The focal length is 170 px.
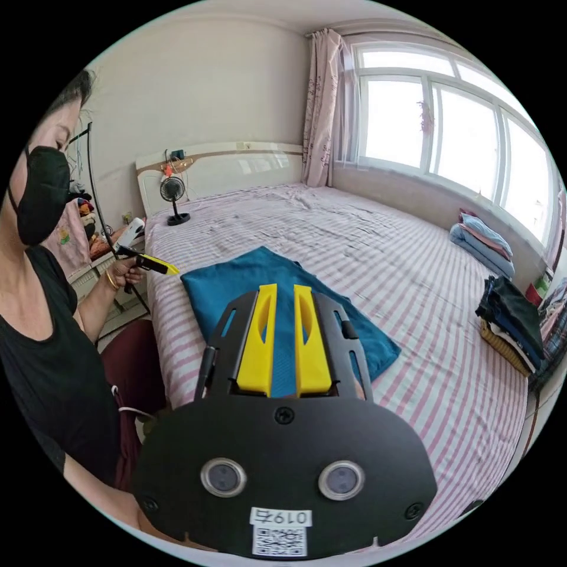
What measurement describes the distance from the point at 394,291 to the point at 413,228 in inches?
43.55

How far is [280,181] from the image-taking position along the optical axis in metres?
2.31

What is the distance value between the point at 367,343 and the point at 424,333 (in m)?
0.25

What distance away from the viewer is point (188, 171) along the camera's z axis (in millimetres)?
1447

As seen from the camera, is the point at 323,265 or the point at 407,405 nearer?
the point at 407,405

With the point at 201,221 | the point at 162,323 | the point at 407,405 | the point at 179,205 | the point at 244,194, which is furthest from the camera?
the point at 244,194

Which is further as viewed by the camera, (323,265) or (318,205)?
(318,205)

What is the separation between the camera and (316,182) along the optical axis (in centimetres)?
235.2

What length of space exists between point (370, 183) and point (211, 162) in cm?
216.5

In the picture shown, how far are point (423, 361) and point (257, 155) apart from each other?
8.810ft

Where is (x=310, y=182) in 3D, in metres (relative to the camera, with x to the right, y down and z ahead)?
(0.394, -1.729, 2.394)

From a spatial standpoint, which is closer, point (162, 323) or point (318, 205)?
point (162, 323)

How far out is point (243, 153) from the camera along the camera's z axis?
68.86 inches

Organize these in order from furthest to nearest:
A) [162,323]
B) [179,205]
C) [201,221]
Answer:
[179,205], [201,221], [162,323]

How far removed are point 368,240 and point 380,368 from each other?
2.674 ft

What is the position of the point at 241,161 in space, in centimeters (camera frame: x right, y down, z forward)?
(-60.1, -167.6, 179.0)

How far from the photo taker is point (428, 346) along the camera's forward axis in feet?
1.26

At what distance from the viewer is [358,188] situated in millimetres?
2122

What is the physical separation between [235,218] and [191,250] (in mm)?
533

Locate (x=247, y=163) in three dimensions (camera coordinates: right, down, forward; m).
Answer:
(-0.526, -1.684, 1.861)

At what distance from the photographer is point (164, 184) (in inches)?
39.81

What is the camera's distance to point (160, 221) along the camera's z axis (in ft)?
4.10

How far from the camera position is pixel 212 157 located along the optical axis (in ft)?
5.05
